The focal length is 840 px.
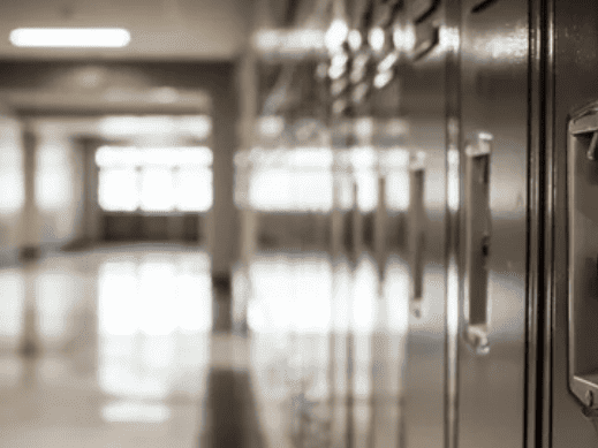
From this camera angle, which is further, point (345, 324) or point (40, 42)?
point (40, 42)

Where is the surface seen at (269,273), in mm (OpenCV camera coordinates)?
(-190, 314, 5292)

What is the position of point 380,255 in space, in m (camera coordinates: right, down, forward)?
(0.18, 0.07, 1.80)

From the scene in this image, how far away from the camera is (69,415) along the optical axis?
4.76 metres

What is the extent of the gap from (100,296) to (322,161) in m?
8.81

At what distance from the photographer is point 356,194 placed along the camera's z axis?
2194 mm

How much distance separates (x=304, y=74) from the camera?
3454mm

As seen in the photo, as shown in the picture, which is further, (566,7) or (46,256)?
(46,256)

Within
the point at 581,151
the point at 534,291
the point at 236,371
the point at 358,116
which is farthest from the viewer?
the point at 236,371

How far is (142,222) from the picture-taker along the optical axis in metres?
29.6

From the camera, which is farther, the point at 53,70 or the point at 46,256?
the point at 46,256

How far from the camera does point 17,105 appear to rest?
17514mm

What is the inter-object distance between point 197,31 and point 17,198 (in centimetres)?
866

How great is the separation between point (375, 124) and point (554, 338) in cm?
111

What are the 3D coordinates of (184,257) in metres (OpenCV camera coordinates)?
(-2.73, 0.80, 20.01)

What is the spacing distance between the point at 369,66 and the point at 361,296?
570 mm

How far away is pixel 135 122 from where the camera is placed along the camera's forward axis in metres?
21.0

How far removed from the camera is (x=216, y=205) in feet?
43.8

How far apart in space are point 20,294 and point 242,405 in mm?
7563

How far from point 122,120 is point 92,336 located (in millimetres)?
13458

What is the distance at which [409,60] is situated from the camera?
1.42 meters

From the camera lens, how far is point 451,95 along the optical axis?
1.15m

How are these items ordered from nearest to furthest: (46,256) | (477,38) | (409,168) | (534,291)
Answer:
(534,291) < (477,38) < (409,168) < (46,256)
